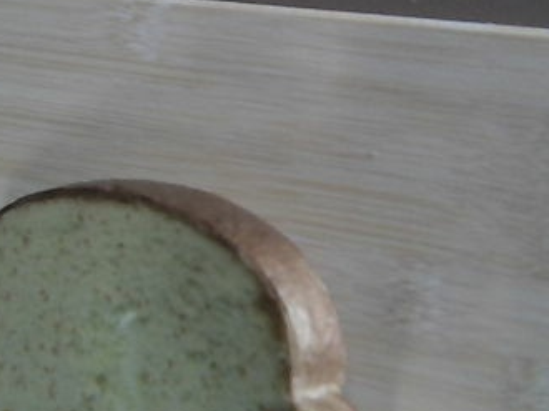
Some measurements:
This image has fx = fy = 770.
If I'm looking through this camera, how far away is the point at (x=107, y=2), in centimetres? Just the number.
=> 19.6
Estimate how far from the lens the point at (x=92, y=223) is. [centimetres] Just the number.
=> 15.7
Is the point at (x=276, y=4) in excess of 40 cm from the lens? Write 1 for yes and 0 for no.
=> 0
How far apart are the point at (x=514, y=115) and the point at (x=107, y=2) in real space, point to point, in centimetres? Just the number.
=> 10.5
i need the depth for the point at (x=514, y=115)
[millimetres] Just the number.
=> 172
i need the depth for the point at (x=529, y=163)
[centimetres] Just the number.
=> 17.3
